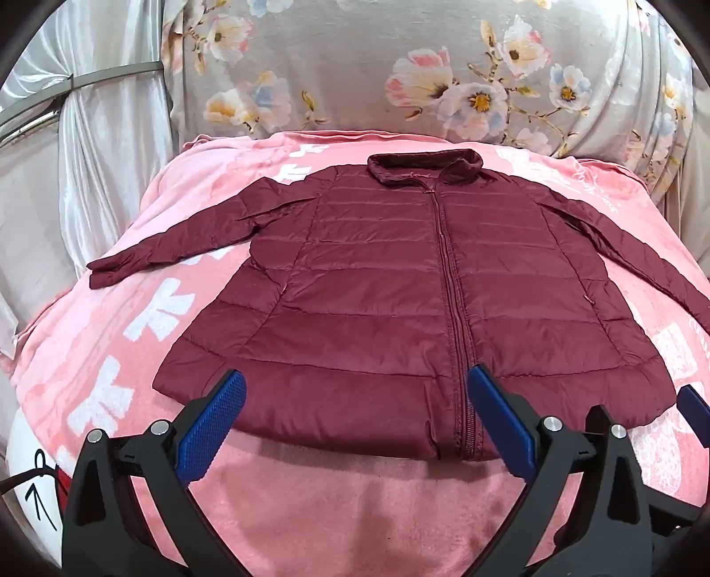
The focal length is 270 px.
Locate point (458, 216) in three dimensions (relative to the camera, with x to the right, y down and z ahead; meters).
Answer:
(0.150, -0.103, 0.365)

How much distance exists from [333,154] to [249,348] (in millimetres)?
581

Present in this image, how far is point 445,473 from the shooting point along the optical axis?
141 mm

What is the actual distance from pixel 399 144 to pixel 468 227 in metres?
0.435

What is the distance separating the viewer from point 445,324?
0.212 m

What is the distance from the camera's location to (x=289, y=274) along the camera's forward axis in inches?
11.61

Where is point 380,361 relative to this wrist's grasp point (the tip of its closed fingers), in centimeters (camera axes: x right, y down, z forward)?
(1.8, 1.7, 5.8)

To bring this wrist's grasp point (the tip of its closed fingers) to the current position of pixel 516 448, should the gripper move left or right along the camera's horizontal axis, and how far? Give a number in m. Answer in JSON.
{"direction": "right", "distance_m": 0.049}

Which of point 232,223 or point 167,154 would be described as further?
point 167,154

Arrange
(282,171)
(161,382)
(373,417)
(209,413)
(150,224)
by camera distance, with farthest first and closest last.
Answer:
(282,171) > (150,224) > (161,382) > (373,417) > (209,413)

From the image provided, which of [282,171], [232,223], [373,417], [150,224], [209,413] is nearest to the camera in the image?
[209,413]

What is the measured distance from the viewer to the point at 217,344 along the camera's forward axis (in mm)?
216

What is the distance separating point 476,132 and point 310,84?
0.480m

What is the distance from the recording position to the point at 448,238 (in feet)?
1.061

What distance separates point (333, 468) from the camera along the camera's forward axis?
15.3cm

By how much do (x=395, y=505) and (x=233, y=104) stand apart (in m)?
0.929

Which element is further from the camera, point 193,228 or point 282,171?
point 282,171

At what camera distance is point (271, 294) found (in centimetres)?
27.1

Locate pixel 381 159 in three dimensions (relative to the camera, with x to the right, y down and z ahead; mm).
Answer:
(53, -260, 507)

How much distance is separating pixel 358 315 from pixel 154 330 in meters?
0.243

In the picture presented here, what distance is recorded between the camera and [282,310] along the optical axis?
0.254 metres

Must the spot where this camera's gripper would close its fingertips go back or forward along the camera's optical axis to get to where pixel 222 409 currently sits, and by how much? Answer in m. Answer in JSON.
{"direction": "back", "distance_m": 0.043}

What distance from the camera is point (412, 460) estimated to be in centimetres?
15.2

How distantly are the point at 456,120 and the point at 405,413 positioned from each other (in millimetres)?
748

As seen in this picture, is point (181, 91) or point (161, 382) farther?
point (181, 91)

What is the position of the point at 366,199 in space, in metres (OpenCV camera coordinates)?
(0.018, -0.144, 0.425)

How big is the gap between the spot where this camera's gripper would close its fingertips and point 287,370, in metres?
0.079
